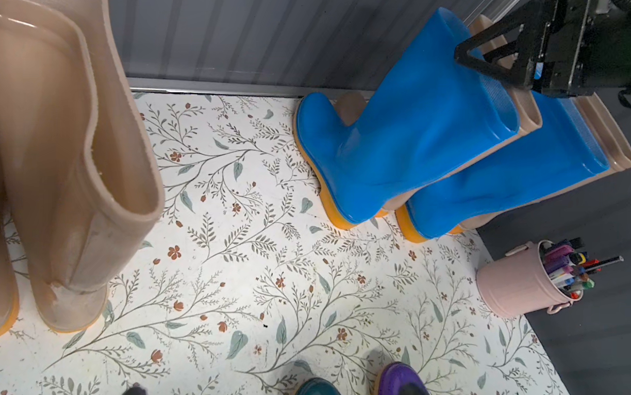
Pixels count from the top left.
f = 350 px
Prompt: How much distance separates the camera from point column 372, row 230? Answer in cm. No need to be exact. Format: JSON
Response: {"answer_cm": 60}

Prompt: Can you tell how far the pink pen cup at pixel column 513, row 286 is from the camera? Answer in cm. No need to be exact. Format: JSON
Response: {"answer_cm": 62}

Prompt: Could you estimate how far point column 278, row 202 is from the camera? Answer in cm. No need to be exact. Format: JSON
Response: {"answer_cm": 52}

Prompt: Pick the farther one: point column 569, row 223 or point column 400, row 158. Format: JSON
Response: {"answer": "point column 569, row 223"}

